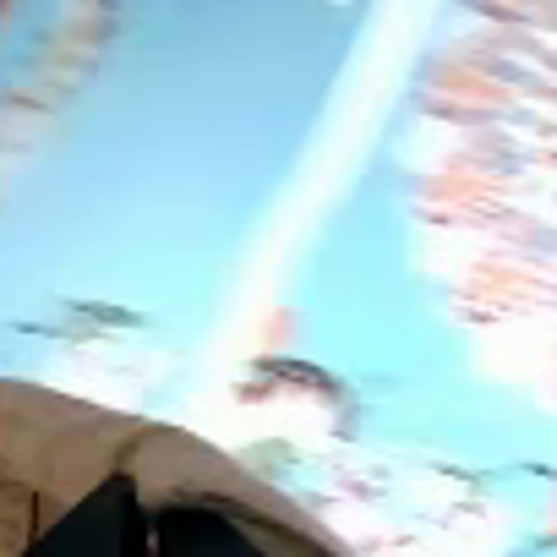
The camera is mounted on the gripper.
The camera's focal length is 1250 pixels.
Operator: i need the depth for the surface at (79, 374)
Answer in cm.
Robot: About 78.4 centimetres from the camera.
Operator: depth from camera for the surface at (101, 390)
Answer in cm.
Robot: It's 76.4 centimetres away.
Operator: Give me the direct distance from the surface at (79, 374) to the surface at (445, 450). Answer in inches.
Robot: I'd say 10.7 inches.
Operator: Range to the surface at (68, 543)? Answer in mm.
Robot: The camera is 135 millimetres from the surface at (68, 543).
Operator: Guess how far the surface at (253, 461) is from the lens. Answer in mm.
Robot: It's roughly 670 millimetres from the lens.
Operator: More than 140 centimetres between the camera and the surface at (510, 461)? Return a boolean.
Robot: False
